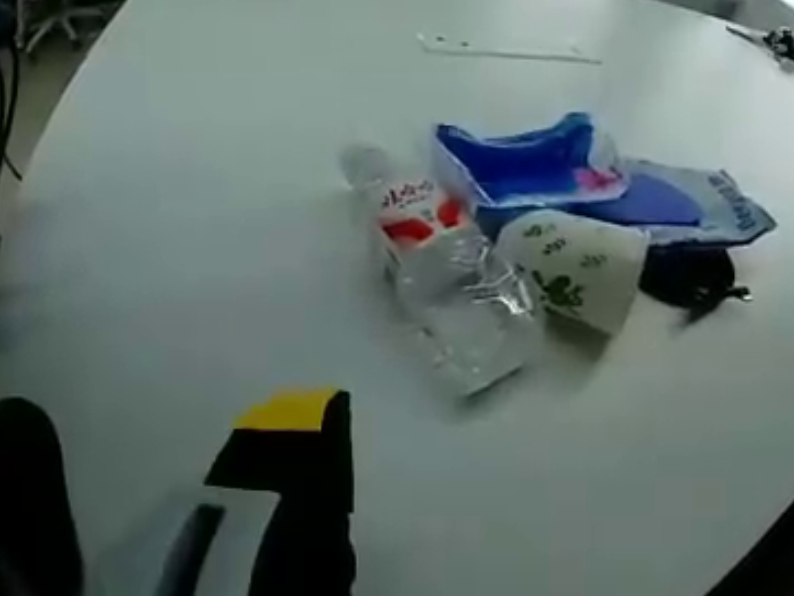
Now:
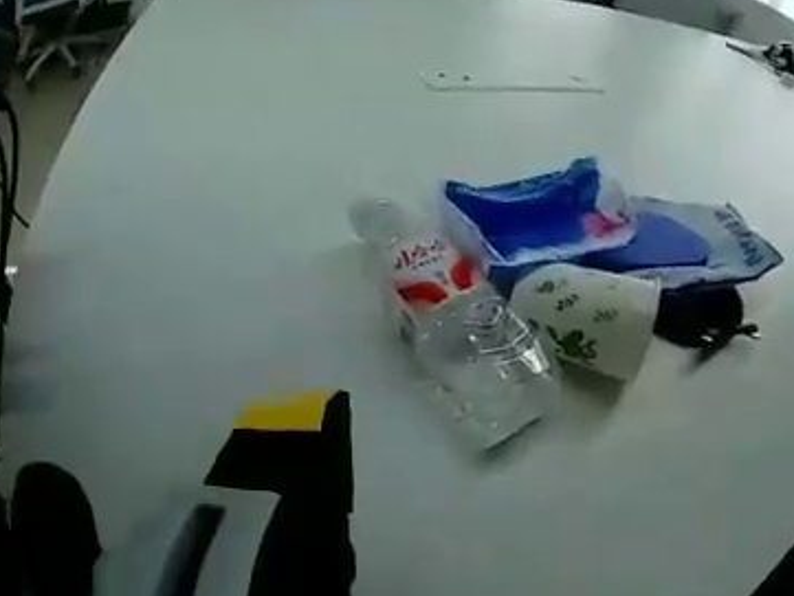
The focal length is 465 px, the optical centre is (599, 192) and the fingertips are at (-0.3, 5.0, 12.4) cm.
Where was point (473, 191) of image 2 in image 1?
[464, 135]
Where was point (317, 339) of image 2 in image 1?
[303, 285]
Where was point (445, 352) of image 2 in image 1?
[428, 295]
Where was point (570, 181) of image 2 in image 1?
[563, 134]
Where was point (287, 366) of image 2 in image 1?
[271, 312]
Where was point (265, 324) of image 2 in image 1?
[251, 267]
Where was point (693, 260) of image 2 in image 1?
[685, 221]
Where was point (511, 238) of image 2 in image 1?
[502, 184]
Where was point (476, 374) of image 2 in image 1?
[458, 318]
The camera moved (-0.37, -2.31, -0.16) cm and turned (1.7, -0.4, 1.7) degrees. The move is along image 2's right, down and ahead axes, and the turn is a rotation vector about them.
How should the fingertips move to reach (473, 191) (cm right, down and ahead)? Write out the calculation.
In image 1: (464, 135)
Lens distortion: small
Without the rotation = (464, 135) rotated by (-1.7, 0.4, -1.7) degrees = (467, 153)
Disparity in y = 153 - 191 = -38 px
Pixels from centre = 153 - 192 = -39 px
Depth = (focal length * move down - pixels from centre * move ahead) / disparity = (465 * (-2.31) - (-39) * (-0.16)) / (-38) = (-1074.15 - 6.24) / (-38) = -1080.39 / (-38) = 28.4 cm
Right of the camera ≈ -7.9 cm
Down from the camera ≈ 0.0 cm
Offset = (right, down, depth) - fingertips = (-7.9, 0.0, 28.4) - (-0.3, 5.0, 12.4) = (-7.6, -5.0, 16.0) cm
Between the fingers? no
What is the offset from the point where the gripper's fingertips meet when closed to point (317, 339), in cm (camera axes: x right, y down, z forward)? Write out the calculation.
In image 1: (303, 285)
Lens distortion: too large to triangulate
Depth ≈ 22.5 cm
Right of the camera ≈ -16.4 cm
Down from the camera ≈ 8.6 cm
Offset = (right, down, depth) - fingertips = (-16.4, 8.6, 22.5) - (-0.3, 5.0, 12.4) = (-16.1, 3.6, 10.1) cm
Between the fingers? no
